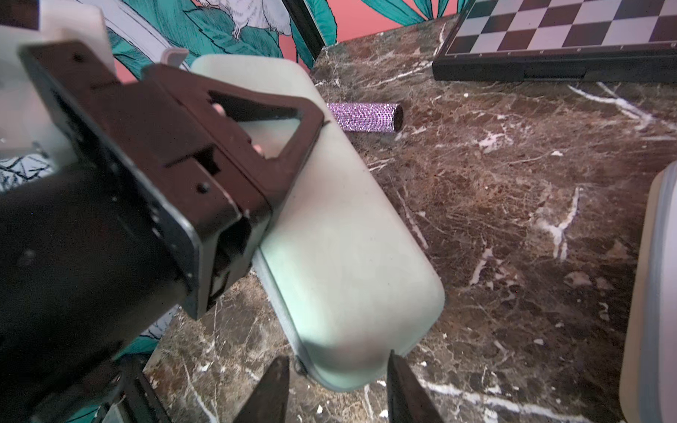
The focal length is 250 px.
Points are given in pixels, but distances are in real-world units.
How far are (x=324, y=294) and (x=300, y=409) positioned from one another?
23.0 centimetres

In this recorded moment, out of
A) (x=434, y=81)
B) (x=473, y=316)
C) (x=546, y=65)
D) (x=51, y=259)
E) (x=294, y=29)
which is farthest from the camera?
(x=294, y=29)

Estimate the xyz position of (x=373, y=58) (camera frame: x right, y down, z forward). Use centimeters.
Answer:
(6.7, -27.3, 49.1)

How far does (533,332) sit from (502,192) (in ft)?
0.42

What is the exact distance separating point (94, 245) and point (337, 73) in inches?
21.20

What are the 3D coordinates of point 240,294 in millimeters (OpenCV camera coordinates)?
(-151, 120, 380)

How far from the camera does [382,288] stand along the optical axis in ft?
0.38

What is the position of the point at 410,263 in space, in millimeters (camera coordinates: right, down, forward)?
(35, 24, 123)

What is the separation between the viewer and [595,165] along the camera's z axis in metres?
0.24

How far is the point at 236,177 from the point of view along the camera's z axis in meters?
0.09

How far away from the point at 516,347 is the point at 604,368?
0.05 meters

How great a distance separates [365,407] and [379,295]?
189mm

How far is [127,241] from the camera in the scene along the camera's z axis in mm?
77

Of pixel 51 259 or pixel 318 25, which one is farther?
pixel 318 25

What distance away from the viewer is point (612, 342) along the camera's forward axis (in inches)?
7.29

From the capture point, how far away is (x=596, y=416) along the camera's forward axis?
6.78 inches

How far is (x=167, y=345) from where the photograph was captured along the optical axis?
0.41 meters

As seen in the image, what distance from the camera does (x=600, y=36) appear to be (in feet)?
0.87

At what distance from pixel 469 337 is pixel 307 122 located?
0.22 metres

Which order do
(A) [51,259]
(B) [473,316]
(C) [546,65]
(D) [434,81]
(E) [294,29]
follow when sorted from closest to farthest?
(A) [51,259] < (B) [473,316] < (C) [546,65] < (D) [434,81] < (E) [294,29]

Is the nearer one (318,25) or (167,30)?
(167,30)

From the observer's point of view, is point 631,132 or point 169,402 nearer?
point 631,132

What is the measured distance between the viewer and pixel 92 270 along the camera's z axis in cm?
7.0
